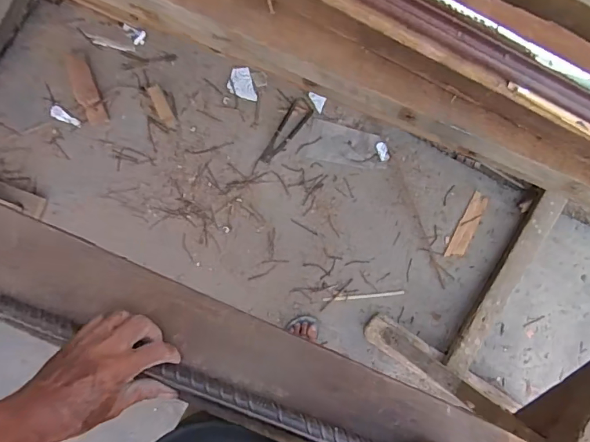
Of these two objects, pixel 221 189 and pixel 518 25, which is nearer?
pixel 518 25

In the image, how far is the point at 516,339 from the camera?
1.272 m

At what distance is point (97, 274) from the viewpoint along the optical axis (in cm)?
55.1

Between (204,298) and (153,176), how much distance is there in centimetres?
93.6

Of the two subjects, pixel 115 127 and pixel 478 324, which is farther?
pixel 115 127

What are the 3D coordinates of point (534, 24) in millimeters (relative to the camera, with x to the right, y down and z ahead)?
(246, -201, 436)

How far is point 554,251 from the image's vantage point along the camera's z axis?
1.293 meters

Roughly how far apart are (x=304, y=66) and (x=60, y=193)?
43.35 inches

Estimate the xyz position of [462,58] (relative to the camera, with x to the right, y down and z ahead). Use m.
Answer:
(0.174, -0.167, 0.449)

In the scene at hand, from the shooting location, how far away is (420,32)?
453 millimetres

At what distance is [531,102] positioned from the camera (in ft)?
1.435

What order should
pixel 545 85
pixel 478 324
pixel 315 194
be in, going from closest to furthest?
1. pixel 545 85
2. pixel 478 324
3. pixel 315 194

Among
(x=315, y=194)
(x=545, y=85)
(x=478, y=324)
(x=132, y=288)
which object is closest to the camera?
(x=545, y=85)

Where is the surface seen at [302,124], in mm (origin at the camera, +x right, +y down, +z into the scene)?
(32, -291, 1391)

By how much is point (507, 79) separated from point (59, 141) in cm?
132.5

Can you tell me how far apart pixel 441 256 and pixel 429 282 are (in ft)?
0.298

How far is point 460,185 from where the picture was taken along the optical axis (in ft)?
4.390

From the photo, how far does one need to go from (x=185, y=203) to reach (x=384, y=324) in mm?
694

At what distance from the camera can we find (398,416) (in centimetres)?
49.1

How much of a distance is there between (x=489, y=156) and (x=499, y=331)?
930 millimetres

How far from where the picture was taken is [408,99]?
519 mm

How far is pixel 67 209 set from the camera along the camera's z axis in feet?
4.563

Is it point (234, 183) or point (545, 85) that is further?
point (234, 183)
